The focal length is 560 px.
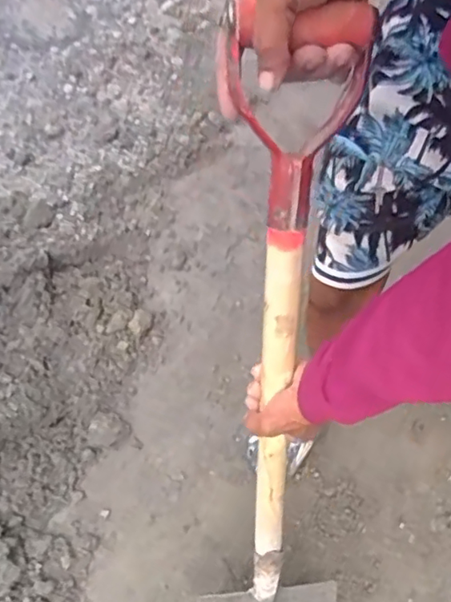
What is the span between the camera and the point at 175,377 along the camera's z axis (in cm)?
117.4

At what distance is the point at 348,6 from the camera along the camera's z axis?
43.6cm

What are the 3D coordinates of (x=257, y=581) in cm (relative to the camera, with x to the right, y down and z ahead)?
(4.6, 40.1, 74.7)

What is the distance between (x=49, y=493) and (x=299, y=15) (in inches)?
36.75

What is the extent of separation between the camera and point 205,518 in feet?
3.40

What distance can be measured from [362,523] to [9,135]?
126.7cm

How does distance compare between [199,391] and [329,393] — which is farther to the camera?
[199,391]

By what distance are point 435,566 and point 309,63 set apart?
0.93 meters

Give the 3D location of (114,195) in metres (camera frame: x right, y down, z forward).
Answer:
(-0.264, -0.243, 1.406)

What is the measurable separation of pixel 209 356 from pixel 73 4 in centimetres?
123.8

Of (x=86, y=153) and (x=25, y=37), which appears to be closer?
(x=86, y=153)

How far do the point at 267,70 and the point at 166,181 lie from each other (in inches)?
41.51

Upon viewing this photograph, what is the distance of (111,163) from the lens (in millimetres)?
1457

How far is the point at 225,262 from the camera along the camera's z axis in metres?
1.33

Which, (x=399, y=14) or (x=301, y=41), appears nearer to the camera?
(x=301, y=41)

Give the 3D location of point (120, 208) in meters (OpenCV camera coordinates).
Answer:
(-0.248, -0.211, 1.394)

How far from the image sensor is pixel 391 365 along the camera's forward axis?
0.43 meters

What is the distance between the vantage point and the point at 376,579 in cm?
98.3

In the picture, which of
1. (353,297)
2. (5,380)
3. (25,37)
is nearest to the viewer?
(353,297)

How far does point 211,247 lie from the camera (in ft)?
4.45

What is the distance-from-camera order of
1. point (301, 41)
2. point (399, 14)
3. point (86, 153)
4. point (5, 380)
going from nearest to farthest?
point (301, 41)
point (399, 14)
point (5, 380)
point (86, 153)

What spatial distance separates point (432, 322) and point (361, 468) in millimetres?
778

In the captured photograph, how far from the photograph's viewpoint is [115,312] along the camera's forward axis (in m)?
1.22
